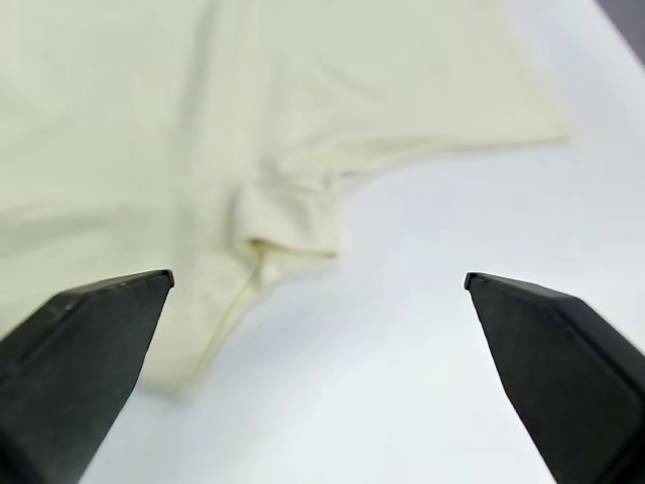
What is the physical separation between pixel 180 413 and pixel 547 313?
0.564 feet

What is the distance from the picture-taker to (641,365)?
5.1 cm

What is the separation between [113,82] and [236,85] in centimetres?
8.2

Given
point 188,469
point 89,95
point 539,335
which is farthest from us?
point 89,95

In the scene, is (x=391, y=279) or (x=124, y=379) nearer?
(x=124, y=379)

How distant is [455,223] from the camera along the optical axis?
231 millimetres

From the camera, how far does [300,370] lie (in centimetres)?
18.1

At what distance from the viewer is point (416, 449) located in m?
0.18

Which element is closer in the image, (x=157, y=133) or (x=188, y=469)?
(x=188, y=469)

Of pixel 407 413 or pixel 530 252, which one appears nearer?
pixel 407 413

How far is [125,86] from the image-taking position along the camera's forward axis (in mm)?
211

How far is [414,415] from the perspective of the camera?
18.2 centimetres

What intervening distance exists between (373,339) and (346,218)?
8.5 cm

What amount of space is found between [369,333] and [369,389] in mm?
33

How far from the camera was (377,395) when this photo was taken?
0.18 meters

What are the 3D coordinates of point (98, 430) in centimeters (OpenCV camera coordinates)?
(-5.1, 3.9, 7.0)

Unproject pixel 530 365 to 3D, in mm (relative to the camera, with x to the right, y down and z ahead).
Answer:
(48, 25, 71)

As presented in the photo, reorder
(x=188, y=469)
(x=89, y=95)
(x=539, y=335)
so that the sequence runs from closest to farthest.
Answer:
(x=539, y=335), (x=188, y=469), (x=89, y=95)

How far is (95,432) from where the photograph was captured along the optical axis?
0.225 ft

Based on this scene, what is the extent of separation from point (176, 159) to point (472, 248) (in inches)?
8.55

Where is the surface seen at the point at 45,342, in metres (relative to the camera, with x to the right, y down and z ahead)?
(-0.051, 0.015, 0.056)

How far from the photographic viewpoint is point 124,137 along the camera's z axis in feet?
0.66
